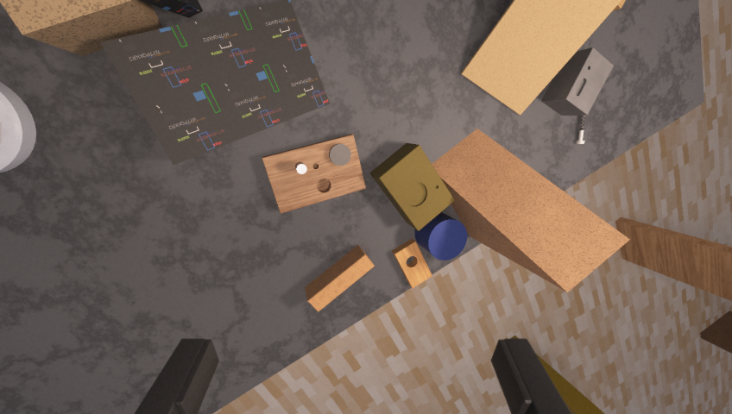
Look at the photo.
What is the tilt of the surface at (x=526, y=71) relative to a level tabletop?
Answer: Around 25 deg.
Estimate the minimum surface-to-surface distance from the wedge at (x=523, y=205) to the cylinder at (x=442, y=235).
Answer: Around 1.3 centimetres.
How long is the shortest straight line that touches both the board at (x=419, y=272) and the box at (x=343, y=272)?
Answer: Around 3.5 centimetres.
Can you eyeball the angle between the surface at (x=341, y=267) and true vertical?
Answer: Around 1 deg.
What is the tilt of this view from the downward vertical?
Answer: Around 22 deg.
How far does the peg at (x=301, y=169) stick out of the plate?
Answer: Around 2.1 centimetres.
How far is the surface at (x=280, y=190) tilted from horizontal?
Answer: Around 0 deg.
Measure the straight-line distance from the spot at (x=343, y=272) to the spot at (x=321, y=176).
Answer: Around 11.7 centimetres.
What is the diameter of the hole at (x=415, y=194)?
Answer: Around 3.0 centimetres.
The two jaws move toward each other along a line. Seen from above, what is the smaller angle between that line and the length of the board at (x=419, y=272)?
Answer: Around 62 deg.
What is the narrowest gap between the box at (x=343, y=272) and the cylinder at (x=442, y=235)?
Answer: Around 7.1 centimetres.
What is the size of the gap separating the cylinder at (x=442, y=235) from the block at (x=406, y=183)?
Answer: Around 0.8 centimetres.
